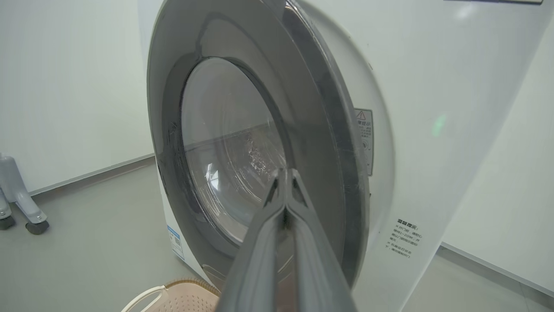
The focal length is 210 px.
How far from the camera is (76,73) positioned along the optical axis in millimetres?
694

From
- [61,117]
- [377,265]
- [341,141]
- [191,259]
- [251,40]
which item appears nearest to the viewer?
[341,141]

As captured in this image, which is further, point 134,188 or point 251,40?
point 134,188

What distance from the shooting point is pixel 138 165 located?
1.09 meters

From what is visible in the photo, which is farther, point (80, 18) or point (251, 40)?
point (80, 18)

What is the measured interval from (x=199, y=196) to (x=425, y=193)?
0.36 m

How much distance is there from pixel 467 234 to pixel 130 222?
1156 mm

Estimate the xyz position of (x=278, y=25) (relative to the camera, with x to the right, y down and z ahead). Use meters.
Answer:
(0.001, -0.087, 0.143)

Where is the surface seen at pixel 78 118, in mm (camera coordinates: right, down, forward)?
(-719, -130, 753)

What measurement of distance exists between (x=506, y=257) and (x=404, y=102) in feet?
2.72

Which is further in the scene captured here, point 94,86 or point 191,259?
point 94,86

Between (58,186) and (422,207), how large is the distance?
3.746 ft

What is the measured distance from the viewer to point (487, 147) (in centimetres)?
16.2

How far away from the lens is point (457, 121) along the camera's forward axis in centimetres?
17.0

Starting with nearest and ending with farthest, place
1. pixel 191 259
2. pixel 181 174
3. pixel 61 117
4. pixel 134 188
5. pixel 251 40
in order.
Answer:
pixel 251 40
pixel 181 174
pixel 191 259
pixel 61 117
pixel 134 188

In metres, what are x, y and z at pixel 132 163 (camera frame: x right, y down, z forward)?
(-0.743, 0.044, 1.096)

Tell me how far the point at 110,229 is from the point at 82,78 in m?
0.53

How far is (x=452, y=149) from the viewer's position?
0.18 metres

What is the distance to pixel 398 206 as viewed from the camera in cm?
21.8

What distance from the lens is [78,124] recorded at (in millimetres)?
759

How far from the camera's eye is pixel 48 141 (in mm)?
707

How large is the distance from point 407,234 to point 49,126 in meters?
1.04

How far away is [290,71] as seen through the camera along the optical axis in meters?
0.15
